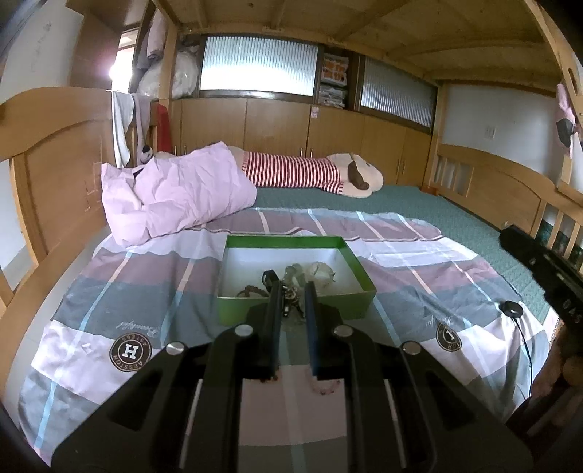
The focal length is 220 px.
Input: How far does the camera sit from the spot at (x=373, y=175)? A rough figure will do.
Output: Roughly 1.17 m.
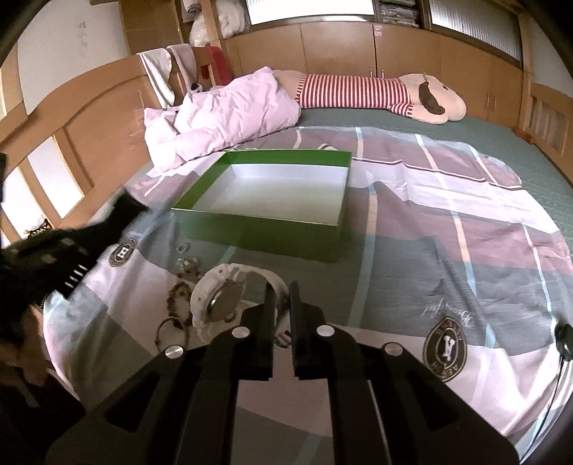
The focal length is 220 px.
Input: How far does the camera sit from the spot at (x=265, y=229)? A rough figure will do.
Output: Roughly 0.29 m.
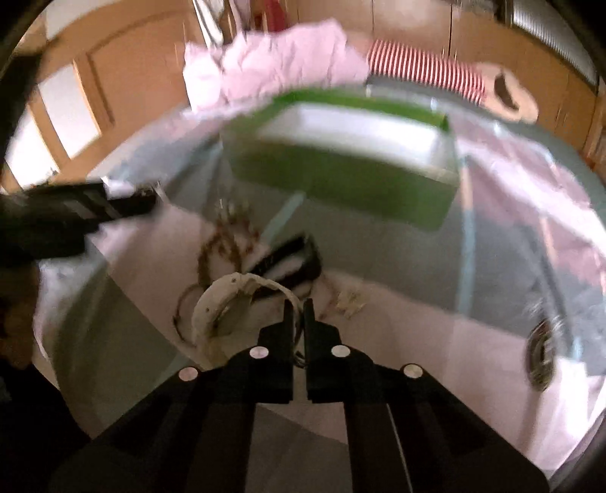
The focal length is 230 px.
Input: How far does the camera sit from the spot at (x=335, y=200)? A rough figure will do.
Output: Roughly 0.26 m.
